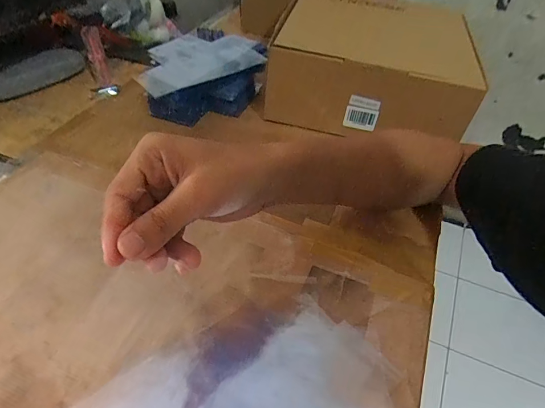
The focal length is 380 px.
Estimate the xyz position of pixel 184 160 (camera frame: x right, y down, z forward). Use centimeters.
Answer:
(-5.7, -2.8, 24.5)

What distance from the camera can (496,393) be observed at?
1.311 m

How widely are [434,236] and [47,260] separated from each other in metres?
0.392

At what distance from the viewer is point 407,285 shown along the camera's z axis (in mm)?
350

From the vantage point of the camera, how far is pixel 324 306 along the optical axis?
0.327m

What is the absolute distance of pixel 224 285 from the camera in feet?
1.112

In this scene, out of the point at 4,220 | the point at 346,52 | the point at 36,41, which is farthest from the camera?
the point at 346,52

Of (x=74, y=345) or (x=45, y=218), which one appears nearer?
(x=74, y=345)

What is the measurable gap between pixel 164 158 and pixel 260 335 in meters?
0.161

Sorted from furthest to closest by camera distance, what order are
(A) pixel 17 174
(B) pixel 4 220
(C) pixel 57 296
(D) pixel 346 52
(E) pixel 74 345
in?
1. (D) pixel 346 52
2. (A) pixel 17 174
3. (B) pixel 4 220
4. (C) pixel 57 296
5. (E) pixel 74 345

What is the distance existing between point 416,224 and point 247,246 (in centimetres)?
18.8

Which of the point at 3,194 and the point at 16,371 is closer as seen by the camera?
the point at 16,371

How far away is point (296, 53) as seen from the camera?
1.500 ft

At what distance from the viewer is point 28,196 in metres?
0.420

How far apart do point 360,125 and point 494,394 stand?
129.9cm

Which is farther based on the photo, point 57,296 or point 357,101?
point 357,101

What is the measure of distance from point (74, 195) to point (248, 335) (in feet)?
0.869

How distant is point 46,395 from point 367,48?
2.506 ft

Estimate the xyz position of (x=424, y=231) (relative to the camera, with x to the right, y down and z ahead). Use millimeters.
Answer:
(165, 29, 409)

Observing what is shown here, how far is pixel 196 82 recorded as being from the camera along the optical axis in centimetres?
49.1

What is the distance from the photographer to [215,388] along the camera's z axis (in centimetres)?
27.3

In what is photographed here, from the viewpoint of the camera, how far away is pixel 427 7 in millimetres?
655

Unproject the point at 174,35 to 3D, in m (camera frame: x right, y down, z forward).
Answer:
(-0.187, -0.322, 0.718)
